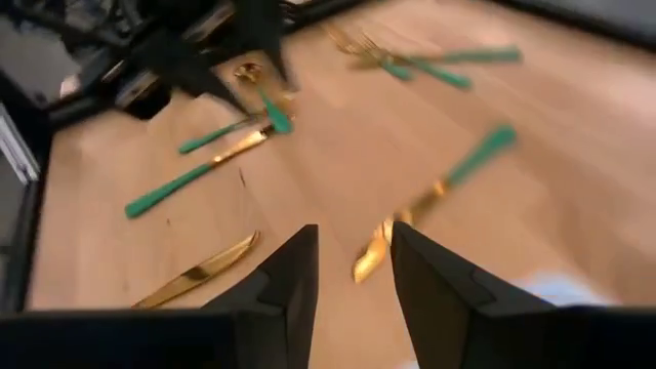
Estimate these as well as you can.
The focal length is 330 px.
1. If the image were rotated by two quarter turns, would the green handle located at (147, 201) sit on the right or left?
Right.
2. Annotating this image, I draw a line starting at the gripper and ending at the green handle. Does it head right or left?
Left.
